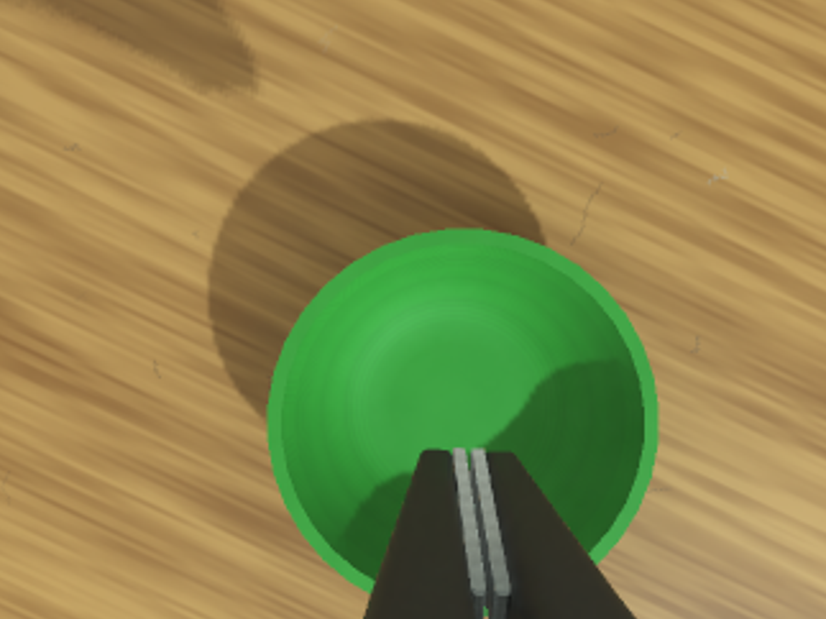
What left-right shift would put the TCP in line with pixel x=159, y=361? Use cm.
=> Something like 6.8 cm to the left.
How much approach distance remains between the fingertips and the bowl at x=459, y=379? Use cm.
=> The bowl at x=459, y=379: 6.4 cm.
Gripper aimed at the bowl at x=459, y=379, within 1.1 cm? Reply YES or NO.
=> NO
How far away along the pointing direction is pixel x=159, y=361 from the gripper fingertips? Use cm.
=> 6.9 cm.
